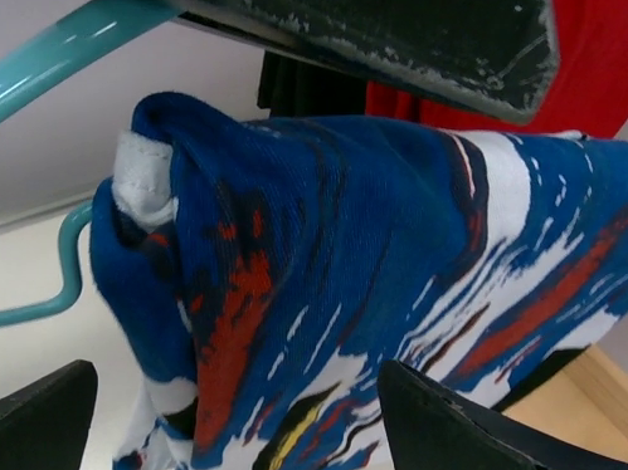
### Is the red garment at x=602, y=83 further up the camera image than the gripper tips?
Yes

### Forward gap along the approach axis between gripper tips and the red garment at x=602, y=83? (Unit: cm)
24.7 cm

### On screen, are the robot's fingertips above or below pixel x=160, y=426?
Above

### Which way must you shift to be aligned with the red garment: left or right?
Right

